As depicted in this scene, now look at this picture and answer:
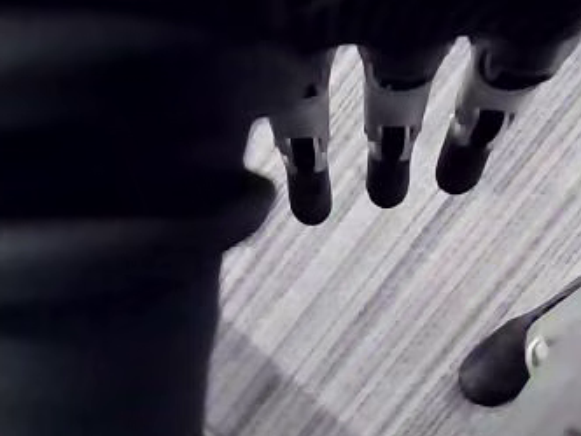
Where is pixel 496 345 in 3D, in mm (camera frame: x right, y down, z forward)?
(204, 125, 498)

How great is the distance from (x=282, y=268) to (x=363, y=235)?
10.6cm

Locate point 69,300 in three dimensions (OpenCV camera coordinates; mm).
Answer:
(-25, 9, 60)

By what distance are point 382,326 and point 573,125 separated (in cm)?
29.9

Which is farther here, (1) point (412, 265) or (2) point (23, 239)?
(1) point (412, 265)

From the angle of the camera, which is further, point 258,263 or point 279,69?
point 258,263

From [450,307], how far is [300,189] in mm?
439

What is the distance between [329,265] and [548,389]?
422 millimetres

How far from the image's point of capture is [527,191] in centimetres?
57.7

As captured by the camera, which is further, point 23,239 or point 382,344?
point 382,344

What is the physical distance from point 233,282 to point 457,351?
11.18 inches

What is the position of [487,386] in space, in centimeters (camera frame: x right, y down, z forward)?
(19.8, 16.7, 50.0)

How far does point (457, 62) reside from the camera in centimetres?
62.9

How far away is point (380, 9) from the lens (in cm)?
7.9

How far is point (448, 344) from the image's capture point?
566mm

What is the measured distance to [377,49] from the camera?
0.089 meters

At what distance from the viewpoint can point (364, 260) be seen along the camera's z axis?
0.616 metres

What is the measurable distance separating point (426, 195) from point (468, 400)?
235 millimetres

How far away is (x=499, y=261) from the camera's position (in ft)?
1.867

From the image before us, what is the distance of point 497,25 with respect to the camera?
0.088 m

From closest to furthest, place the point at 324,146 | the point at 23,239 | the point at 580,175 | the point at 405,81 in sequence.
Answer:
the point at 23,239
the point at 405,81
the point at 324,146
the point at 580,175

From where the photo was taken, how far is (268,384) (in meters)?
0.627

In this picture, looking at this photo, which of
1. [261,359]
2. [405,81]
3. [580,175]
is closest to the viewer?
[405,81]
